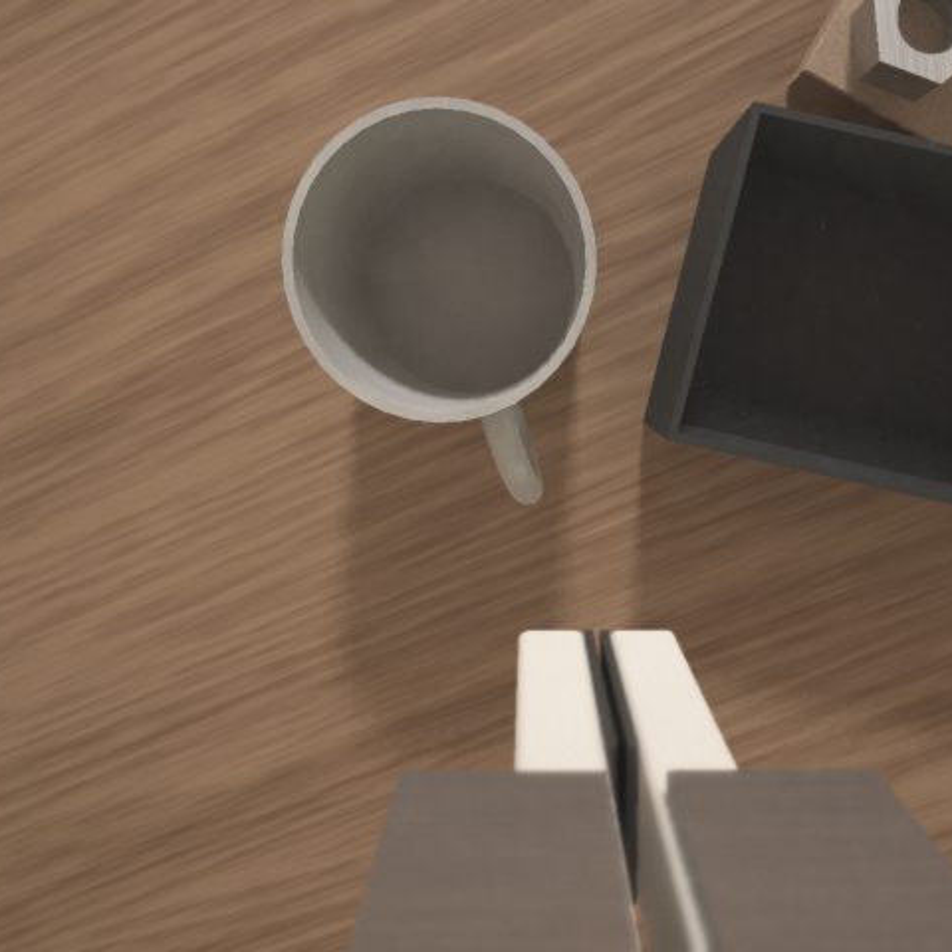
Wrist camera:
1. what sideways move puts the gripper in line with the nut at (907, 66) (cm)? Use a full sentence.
The TCP must translate sideways to align with the nut at (907, 66), by 12 centimetres to the right.
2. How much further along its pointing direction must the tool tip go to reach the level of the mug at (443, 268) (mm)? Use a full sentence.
Ignoring sideways offset, the mug at (443, 268) is ahead of the fingertips along the gripper's pointing direction by 214 millimetres.
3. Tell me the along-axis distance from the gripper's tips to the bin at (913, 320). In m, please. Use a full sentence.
Along the gripper's pointing direction, the bin at (913, 320) lies ahead of the fingertips by 0.21 metres.
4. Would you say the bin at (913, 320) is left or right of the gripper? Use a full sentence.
The side of the gripper that the bin at (913, 320) is on is the right.
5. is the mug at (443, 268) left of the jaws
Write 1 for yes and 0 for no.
1
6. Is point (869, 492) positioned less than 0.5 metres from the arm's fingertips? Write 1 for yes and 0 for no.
1
